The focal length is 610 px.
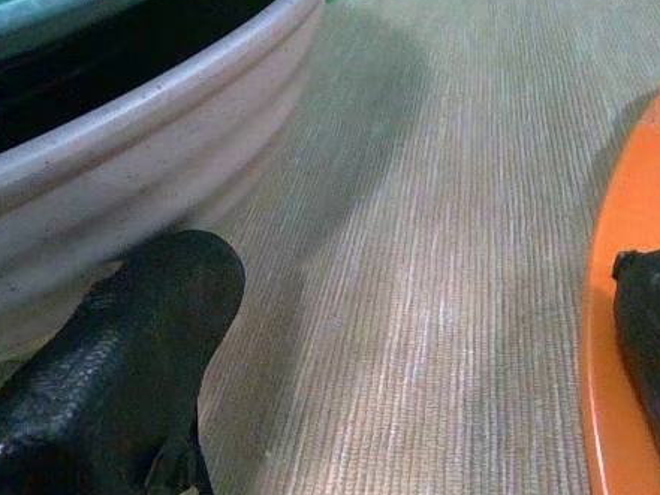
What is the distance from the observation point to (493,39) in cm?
20.5

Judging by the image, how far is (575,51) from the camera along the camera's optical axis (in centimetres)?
18.4

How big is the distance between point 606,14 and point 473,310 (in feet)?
0.454

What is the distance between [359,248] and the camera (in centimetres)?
14.1

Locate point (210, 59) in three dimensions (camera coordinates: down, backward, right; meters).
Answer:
(-0.023, -0.075, -0.015)

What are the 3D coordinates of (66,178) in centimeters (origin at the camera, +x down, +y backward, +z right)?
(-0.8, -7.1, -3.0)

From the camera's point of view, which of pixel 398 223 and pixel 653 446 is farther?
pixel 398 223

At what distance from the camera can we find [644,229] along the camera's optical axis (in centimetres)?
11.1

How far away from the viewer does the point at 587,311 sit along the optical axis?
0.331ft

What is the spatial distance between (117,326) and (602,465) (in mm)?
66

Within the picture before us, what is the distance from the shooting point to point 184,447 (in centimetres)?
8.3

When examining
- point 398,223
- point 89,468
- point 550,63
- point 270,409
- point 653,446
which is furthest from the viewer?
point 550,63

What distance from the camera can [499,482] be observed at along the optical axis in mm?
93

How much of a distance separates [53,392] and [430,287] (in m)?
0.080

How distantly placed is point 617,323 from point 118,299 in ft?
0.243

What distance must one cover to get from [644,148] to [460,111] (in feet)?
0.205

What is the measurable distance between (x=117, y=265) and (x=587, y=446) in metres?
0.073

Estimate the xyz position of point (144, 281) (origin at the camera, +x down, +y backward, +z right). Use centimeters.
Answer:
(0.4, -7.9, -2.3)

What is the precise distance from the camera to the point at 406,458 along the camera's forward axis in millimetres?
100

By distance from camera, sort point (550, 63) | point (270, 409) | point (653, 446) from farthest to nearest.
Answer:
point (550, 63), point (270, 409), point (653, 446)

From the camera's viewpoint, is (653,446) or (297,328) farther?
(297,328)

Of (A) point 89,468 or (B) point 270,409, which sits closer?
(A) point 89,468

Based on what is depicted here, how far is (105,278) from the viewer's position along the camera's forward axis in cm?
8.3
